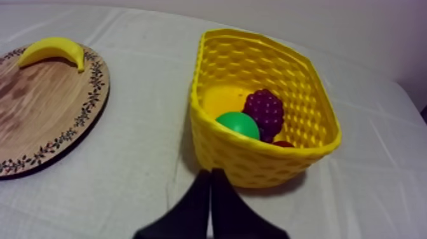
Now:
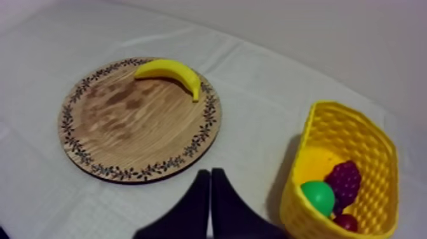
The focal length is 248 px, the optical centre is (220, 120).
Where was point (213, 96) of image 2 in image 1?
[98, 62]
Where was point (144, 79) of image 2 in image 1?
[28, 65]
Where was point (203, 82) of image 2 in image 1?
[87, 52]
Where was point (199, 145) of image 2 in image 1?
[89, 112]
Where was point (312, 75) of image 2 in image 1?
[205, 24]
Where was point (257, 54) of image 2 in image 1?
[142, 17]
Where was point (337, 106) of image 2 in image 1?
[231, 33]
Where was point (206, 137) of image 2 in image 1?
[96, 102]
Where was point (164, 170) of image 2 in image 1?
[56, 147]
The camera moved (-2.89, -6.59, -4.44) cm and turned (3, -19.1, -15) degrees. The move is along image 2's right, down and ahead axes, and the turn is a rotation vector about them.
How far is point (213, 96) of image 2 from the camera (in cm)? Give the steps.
Same point in image 1: (98, 62)
Lens distortion: too large to triangulate
Depth by eye ≈ 47.0 cm
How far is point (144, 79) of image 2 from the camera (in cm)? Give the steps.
Same point in image 1: (28, 65)
Lens distortion: too large to triangulate
Depth by eye ≈ 48.9 cm
